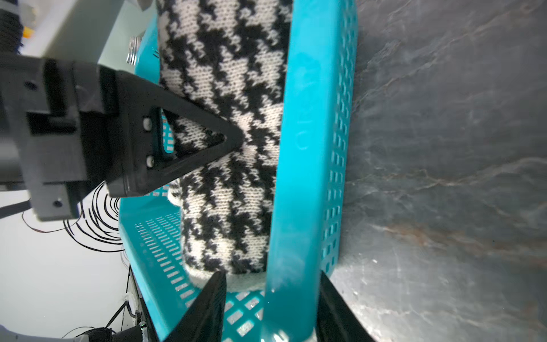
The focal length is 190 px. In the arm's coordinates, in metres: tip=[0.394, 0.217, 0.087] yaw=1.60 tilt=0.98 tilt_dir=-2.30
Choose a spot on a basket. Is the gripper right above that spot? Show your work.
Basket: at (314, 170)
Where the gripper would land: (343, 252)
Offset right in the image ≈ 0.033 m (as if seen from straight overhead; perspective puts the point's pixel left of the landing spot)
Offset up in the image ≈ 0.047 m
Image right, in the arm's axes = (cos(yaw), sin(yaw)) = (cos(1.60), sin(1.60)) = (-0.029, 1.000)
Image up, in the arm's axes = (-sin(yaw), cos(yaw)) = (-1.000, -0.029)
Move = offset right × image right + offset up × image up = 0.033 × (-0.029, 1.000) + 0.047 × (-1.000, -0.029) = (-0.048, 0.032) m
Target = tip + move = (0.394, 0.217) + (-0.048, 0.032) = (0.346, 0.249) m
Length of the move = √((-0.048)² + 0.032²) = 0.058 m
Lined up (within 0.02 m)? 0.058 ≥ 0.02, so no
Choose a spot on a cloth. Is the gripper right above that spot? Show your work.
Cloth: at (223, 40)
Where the gripper would land: (343, 252)
Offset right in the image ≈ -0.024 m
Offset up in the image ≈ 0.128 m
Image right, in the arm's axes = (cos(yaw), sin(yaw)) = (cos(1.60), sin(1.60)) = (-0.029, 1.000)
Image up, in the arm's axes = (-sin(yaw), cos(yaw)) = (-1.000, -0.029)
Move = offset right × image right + offset up × image up = -0.024 × (-0.029, 1.000) + 0.128 × (-1.000, -0.029) = (-0.127, -0.028) m
Target = tip + move = (0.394, 0.217) + (-0.127, -0.028) = (0.267, 0.189) m
Length of the move = √((-0.127)² + (-0.028)²) = 0.130 m
Lined up (within 0.02 m)? 0.130 ≥ 0.02, so no
